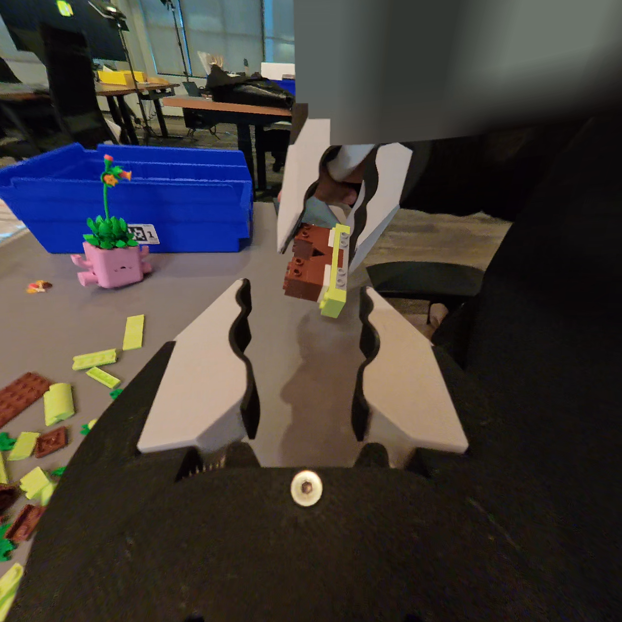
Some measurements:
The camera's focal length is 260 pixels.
Q: Is pixel (78, 194) further back in the scene than pixel (50, 426)?
A: Yes
Q: How much distance separates the camera from pixel (50, 223), in centimetres? Roughly is fine.
A: 34 cm
Q: Say whether pixel (111, 344) sits closer to the lens than pixel (592, 295) does.
A: No
Q: I need to know: is pixel (314, 456) over 30 cm from the camera?
A: No
